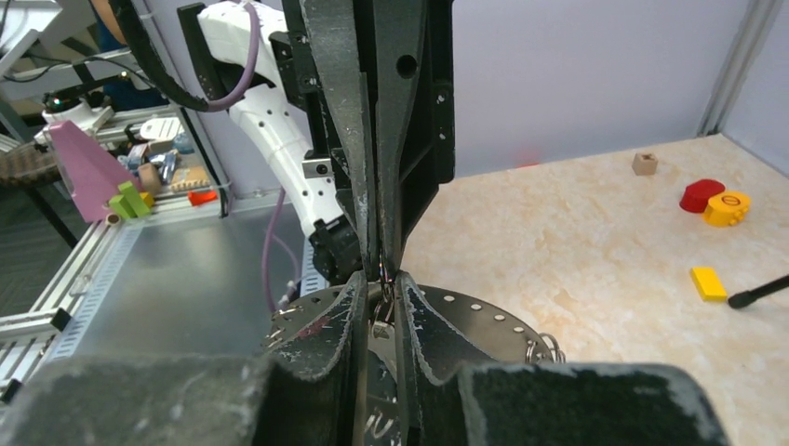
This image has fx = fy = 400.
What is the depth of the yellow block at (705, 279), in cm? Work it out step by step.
Actual span ≈ 4.9 cm
Edges: (700, 267), (716, 300)
Span in the image = √((716 - 700)² + (300 - 267)²) = 37 px
Distance from the camera = focal length · actual span / span in the image = 400 · 4.9 / 37 = 53.0 cm
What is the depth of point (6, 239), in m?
2.227
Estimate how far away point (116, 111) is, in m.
1.215
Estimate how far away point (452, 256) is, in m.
0.644
